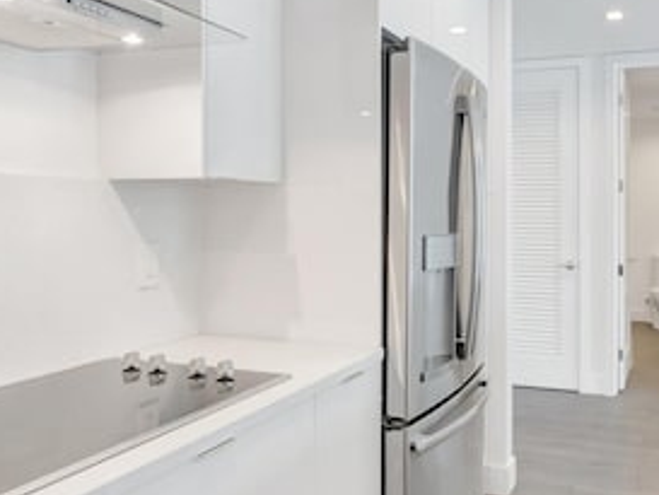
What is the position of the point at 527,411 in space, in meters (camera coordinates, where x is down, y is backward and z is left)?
(1.05, -4.58, -1.29)

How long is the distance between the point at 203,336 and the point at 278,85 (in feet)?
2.67

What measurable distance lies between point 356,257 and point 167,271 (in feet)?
1.90

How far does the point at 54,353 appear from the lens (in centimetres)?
191

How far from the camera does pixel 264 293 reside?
223cm

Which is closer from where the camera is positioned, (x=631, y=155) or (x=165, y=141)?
(x=165, y=141)

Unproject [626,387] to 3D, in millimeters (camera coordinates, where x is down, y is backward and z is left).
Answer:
(1030, -5155, -2202)

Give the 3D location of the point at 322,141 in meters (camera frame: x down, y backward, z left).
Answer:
(-0.31, -2.10, 0.01)

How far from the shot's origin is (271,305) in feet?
7.29

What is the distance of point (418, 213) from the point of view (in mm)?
2061

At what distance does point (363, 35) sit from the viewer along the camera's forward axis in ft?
6.64

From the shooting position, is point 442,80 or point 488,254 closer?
point 442,80

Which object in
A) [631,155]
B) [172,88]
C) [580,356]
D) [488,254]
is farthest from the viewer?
[631,155]

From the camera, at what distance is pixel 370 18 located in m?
2.01

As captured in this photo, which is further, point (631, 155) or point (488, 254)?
point (631, 155)

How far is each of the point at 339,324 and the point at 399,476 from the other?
46 centimetres

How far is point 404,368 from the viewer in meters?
2.04

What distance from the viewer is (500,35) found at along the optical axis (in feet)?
10.5

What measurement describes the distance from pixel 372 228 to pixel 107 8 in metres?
0.90

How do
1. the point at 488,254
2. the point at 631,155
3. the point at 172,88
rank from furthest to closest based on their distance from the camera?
the point at 631,155 → the point at 488,254 → the point at 172,88

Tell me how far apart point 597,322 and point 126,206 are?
12.4ft

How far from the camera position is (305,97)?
2119 mm

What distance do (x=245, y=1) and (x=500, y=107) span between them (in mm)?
1567
